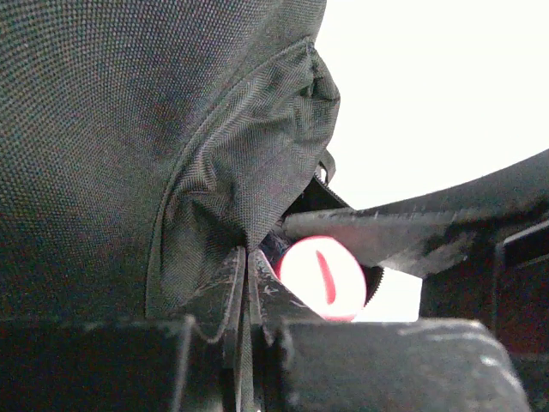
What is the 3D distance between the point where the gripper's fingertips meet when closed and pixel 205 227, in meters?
0.03

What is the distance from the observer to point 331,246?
0.575ft

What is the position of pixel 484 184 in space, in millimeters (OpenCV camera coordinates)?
(79, -8, 144)

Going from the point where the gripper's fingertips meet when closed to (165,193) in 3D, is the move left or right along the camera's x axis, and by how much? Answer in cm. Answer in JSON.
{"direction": "left", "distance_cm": 3.5}

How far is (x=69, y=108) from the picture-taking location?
9.2 centimetres

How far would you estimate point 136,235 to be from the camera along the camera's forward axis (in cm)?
14.0

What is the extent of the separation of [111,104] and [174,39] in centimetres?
2.8

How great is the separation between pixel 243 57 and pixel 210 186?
5.5 centimetres

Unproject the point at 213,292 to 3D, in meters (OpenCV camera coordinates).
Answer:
(-0.016, 0.023, 0.095)

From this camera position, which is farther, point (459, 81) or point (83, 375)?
point (459, 81)

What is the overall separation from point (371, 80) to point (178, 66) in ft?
0.93

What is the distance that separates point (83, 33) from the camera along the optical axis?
87 millimetres

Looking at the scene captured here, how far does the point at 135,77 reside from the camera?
109 millimetres

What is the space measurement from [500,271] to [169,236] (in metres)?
0.14

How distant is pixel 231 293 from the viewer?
0.10 metres

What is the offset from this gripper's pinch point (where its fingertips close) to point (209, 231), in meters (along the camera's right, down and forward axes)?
(-0.018, -0.009, 0.016)

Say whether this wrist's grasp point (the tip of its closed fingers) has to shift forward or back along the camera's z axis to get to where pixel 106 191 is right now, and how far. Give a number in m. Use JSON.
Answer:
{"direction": "back", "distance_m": 0.032}

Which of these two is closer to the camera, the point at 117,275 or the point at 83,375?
the point at 83,375

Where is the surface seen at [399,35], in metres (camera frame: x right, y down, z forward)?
(0.122, -0.167, 0.369)

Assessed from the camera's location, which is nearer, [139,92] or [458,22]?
[139,92]

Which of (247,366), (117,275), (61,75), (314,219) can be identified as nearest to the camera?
(61,75)

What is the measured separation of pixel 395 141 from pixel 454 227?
0.23 m

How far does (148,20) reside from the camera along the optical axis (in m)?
0.10

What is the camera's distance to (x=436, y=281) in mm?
185

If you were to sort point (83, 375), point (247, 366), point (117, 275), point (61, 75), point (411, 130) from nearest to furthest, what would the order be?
point (83, 375), point (61, 75), point (247, 366), point (117, 275), point (411, 130)

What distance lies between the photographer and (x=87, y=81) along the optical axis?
0.10 metres

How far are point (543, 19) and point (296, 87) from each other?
347 mm
